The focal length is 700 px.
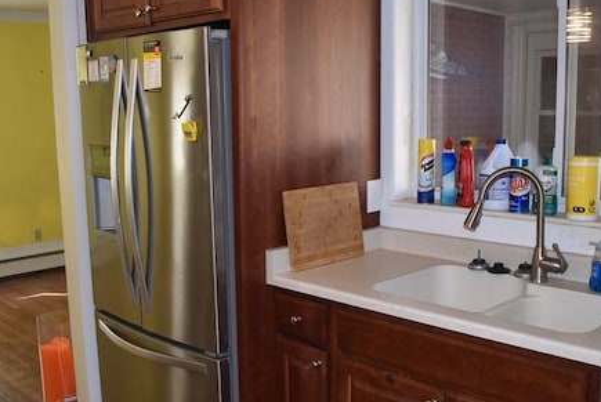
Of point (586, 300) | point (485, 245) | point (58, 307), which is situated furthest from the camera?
point (58, 307)

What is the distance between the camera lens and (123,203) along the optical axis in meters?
2.65

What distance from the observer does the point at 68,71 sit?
2933 mm

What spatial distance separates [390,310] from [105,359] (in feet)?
4.82

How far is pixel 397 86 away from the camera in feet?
9.23

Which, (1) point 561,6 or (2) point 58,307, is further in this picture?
(2) point 58,307

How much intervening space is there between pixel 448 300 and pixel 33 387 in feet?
7.80

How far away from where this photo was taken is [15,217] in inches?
246

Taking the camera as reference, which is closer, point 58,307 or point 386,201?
point 386,201

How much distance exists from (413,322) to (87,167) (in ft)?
5.18

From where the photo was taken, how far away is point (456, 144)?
298 centimetres

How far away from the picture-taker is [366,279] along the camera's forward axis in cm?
233

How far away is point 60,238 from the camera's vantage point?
6.53 meters

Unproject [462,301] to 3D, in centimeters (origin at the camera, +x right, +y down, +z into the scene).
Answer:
(58, 36, 249)

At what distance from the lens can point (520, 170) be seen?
2.20 meters

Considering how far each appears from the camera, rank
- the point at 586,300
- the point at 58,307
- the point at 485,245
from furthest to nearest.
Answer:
1. the point at 58,307
2. the point at 485,245
3. the point at 586,300

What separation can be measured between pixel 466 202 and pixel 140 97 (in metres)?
1.27

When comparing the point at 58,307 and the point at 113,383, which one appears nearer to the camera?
the point at 113,383

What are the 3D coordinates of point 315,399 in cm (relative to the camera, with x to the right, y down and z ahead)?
(5, 68, 237)

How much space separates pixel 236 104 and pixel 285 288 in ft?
2.11

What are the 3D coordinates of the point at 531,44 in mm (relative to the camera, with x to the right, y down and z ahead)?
(922, -622, 2814)

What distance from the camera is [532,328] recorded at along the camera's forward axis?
5.89 ft

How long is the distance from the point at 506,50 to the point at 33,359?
313 cm
